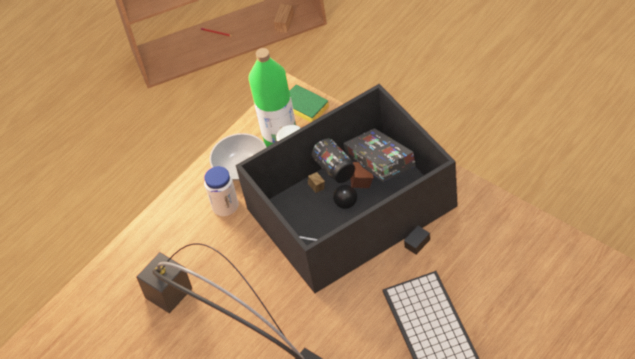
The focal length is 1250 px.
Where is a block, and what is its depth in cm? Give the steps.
Pixel: (417, 240)
Edges: (408, 249), (426, 230)
Size in pixels = √((426 - 408)² + (249 - 230)²) = 26 px
True size ≈ 6.1 cm
Distance = focal length × true size / size in pixels = 1250 × 6.1 / 26 = 293.3 cm
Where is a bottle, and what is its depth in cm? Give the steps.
Pixel: (270, 96)
Edges: (254, 99), (289, 91)
Size in pixels = √((289 - 254)² + (99 - 91)²) = 36 px
True size ≈ 8.4 cm
Distance = focal length × true size / size in pixels = 1250 × 8.4 / 36 = 291.7 cm
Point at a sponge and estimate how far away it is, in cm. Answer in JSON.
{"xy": [307, 103], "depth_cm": 313.6}
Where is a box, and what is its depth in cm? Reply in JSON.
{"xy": [380, 155], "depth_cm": 286.3}
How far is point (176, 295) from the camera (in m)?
2.812
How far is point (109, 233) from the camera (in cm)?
393.3
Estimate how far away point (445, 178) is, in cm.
280.6
